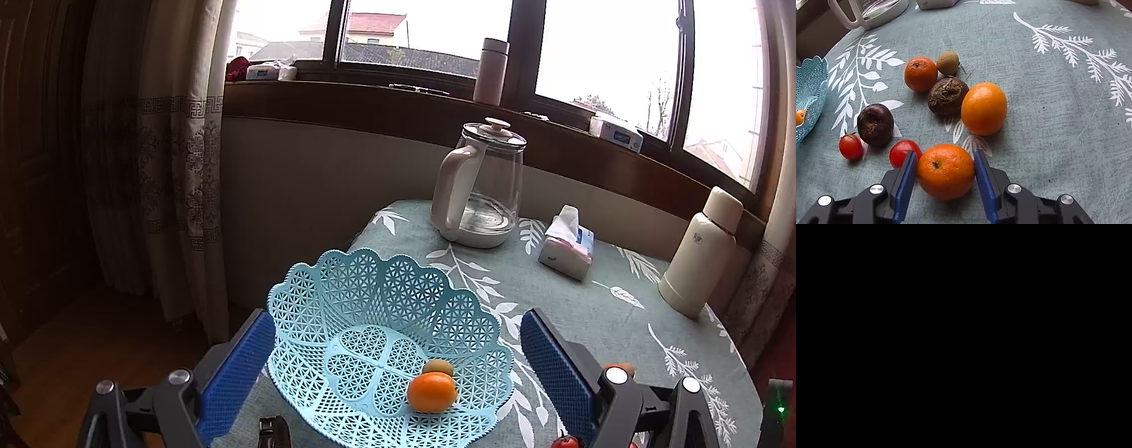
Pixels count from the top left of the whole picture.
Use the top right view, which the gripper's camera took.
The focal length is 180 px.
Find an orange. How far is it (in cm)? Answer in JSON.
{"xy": [946, 172], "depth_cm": 10.5}
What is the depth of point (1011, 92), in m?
0.17
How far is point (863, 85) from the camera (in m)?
0.26
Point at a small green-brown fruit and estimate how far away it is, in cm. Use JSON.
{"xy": [948, 63], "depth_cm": 19.6}
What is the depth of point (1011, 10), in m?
0.25
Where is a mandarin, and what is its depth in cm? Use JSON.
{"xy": [921, 74], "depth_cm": 18.7}
